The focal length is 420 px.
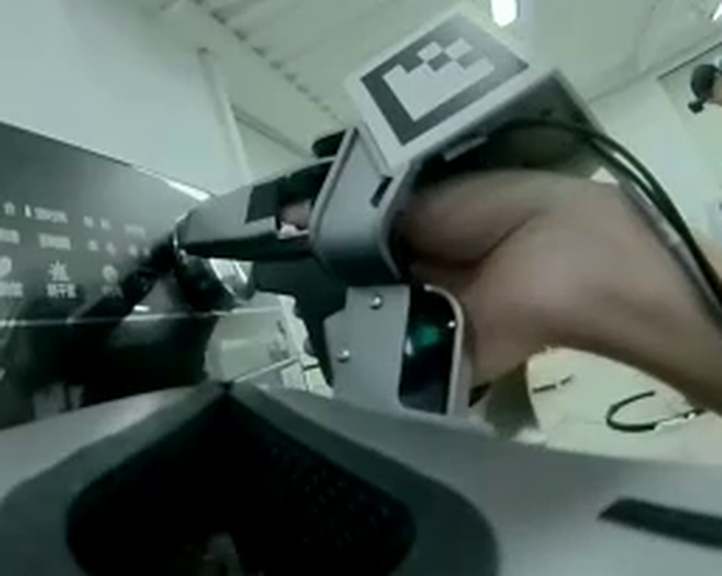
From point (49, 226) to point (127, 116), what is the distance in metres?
1.53

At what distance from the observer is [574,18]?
3762 millimetres

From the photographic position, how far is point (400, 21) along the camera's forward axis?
2.90 metres

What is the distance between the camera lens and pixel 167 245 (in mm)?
205

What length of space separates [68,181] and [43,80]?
1.30 m

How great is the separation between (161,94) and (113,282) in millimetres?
1825

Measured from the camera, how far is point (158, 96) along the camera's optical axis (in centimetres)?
157.3

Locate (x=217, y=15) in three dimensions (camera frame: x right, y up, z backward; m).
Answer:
(-0.804, 1.665, -2.136)

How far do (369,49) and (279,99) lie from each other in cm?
89.7

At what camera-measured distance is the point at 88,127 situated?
1116 millimetres

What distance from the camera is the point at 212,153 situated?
6.225ft

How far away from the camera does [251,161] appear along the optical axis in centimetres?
276.1

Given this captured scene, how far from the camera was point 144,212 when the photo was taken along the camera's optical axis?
0.20 metres

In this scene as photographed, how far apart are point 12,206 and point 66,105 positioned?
132.7cm

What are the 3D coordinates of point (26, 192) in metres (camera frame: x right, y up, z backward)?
(-0.130, 0.032, -0.130)

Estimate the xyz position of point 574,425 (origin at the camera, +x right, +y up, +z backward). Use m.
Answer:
(1.399, -0.917, -2.873)

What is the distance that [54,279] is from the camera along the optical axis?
137mm
